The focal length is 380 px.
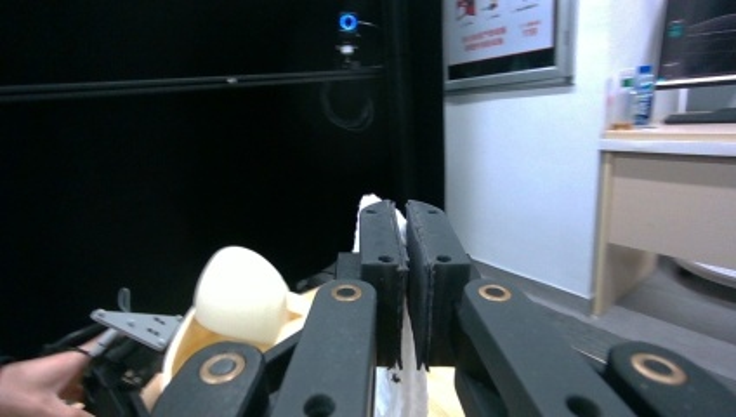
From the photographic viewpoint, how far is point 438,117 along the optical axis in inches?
60.88

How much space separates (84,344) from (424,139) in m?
1.423

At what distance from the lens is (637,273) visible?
157.5cm

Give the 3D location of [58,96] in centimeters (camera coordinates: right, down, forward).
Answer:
(-86.9, -31.9, 105.4)

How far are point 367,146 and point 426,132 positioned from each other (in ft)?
0.906

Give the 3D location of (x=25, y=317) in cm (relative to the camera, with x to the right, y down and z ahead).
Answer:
(-102.5, 32.3, 112.4)

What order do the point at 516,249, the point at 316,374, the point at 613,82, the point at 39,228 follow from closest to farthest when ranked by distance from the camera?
1. the point at 316,374
2. the point at 39,228
3. the point at 613,82
4. the point at 516,249

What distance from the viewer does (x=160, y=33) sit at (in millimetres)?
1182

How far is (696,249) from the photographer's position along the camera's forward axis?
3.759 feet

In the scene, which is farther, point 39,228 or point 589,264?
point 589,264

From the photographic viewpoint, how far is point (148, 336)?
0.371m

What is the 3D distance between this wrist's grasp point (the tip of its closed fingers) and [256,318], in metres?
0.198

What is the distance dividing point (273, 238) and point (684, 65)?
5.199 feet

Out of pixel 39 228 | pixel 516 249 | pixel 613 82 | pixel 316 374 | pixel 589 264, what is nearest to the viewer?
pixel 316 374

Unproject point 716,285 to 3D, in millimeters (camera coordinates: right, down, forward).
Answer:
(1413, 308, 1513)

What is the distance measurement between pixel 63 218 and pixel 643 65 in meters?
1.964

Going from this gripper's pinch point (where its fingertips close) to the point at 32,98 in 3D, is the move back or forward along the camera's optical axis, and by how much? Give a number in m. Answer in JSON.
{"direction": "forward", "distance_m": 0.911}

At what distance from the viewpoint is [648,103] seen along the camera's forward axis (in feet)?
4.205

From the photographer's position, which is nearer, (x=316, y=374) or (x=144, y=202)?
(x=316, y=374)

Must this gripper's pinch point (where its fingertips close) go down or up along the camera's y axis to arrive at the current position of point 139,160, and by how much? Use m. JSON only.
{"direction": "up", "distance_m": 0.167}

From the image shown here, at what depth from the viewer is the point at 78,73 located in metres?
1.088

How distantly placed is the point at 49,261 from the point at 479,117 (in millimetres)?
1674

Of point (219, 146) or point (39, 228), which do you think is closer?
point (39, 228)

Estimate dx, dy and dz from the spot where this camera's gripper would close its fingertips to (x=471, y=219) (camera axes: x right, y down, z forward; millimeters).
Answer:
(507, 42, 1742)

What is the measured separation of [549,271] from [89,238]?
5.557 ft

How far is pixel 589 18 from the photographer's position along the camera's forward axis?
1.248 metres

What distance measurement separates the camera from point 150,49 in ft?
3.853
